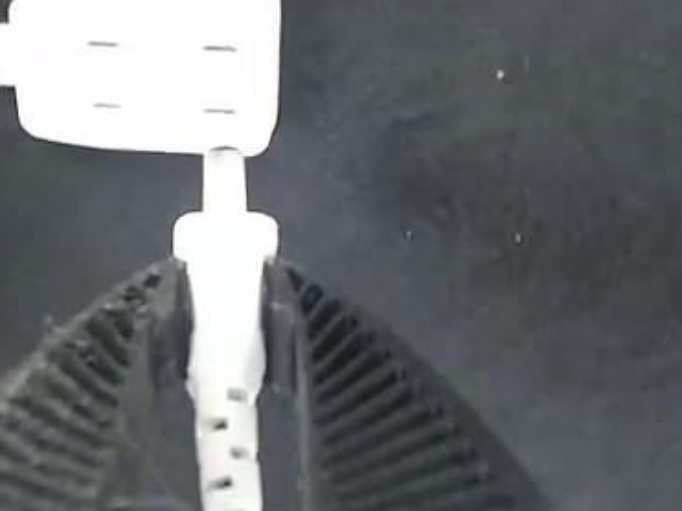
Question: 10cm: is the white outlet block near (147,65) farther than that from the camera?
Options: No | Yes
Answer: Yes

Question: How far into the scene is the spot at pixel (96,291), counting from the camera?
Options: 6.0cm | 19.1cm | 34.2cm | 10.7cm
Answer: 19.1cm

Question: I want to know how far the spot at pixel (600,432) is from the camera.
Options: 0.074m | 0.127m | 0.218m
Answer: 0.218m

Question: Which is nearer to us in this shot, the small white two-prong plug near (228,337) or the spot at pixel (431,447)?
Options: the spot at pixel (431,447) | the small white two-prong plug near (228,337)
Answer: the spot at pixel (431,447)

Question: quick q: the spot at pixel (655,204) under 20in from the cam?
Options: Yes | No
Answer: Yes

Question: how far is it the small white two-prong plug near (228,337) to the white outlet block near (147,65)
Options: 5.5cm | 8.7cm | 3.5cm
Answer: 5.5cm

